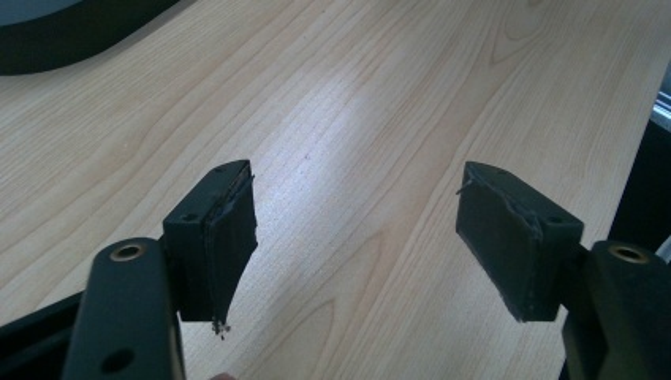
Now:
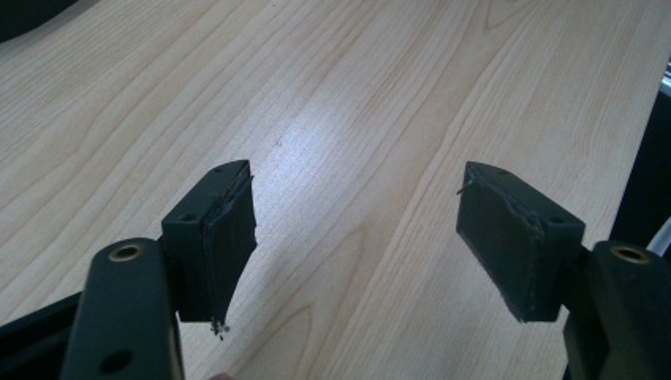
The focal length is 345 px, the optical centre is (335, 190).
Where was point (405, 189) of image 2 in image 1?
[419, 201]
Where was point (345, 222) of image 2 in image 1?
[365, 228]
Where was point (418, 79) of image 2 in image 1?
[431, 106]
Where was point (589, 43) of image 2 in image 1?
[584, 78]
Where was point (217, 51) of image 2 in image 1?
[255, 75]
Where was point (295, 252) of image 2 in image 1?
[320, 253]
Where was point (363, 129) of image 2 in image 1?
[381, 147]
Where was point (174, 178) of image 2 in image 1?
hidden
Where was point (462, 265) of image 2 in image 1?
[469, 270]
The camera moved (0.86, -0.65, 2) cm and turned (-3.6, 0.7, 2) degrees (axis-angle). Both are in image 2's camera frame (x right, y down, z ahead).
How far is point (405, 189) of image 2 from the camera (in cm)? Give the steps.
In image 1: (419, 201)
Lens distortion: small
With the camera's turn undone = (419, 201) rotated by (3.6, -0.7, -2) degrees = (415, 176)
Shift in y = 176 - 189 = -13 px
Pixels from centre = 176 - 190 = -14 px
Depth = (focal length · move down - pixels from centre · move ahead) / shift = (345 · (-0.65) - (-14) · 2) / (-13) = (-224.25 - (-28)) / (-13) = -196.25 / (-13) = 15.1 cm
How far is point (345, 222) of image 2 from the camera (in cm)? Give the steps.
In image 1: (365, 228)
Lens distortion: small
With the camera's turn undone = (365, 228) rotated by (3.6, -0.7, -2) degrees = (362, 205)
Shift in x = 362 - 345 = 17 px
Pixels from centre = 362 - 335 = 27 px
Depth = (focal length · move right - pixels from centre · move ahead) / shift = (345 · 0.86 - 27 · 2) / 17 = (296.7 - 54) / 17 = 242.7 / 17 = 14.3 cm
